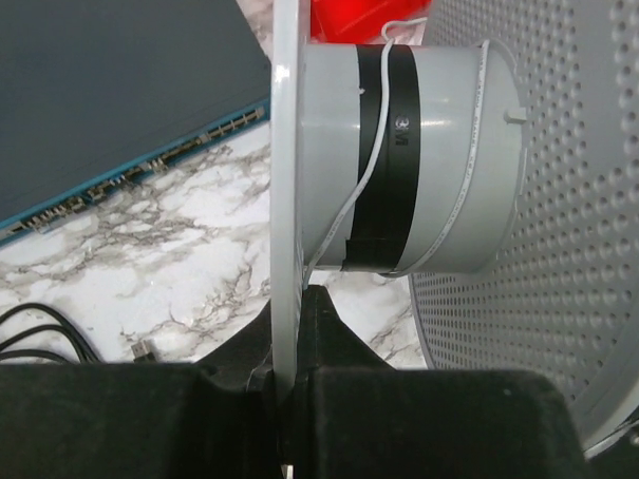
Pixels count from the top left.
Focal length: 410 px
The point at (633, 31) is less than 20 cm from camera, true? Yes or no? yes
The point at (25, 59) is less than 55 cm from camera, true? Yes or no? yes
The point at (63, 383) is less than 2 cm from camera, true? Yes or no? no
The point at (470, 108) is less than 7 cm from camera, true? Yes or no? no
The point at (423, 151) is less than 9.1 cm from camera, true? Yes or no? no
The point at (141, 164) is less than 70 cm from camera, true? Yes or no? yes
